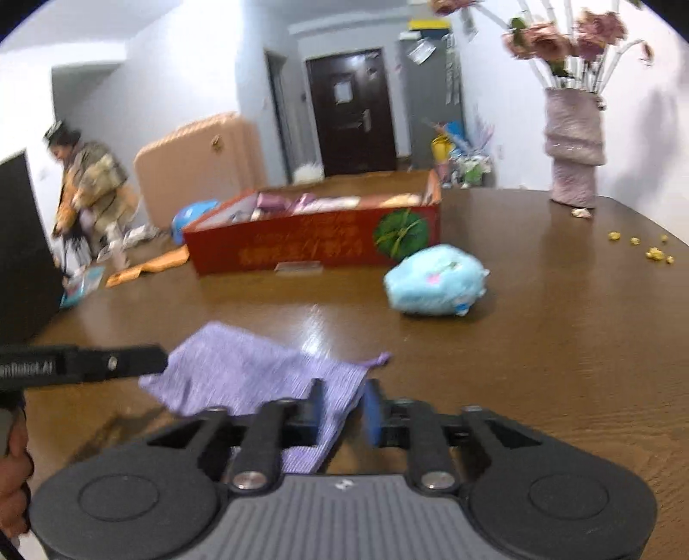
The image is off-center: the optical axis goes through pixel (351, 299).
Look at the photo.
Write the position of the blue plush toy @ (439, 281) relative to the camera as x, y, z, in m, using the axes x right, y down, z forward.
(0.070, -0.023, 0.235)
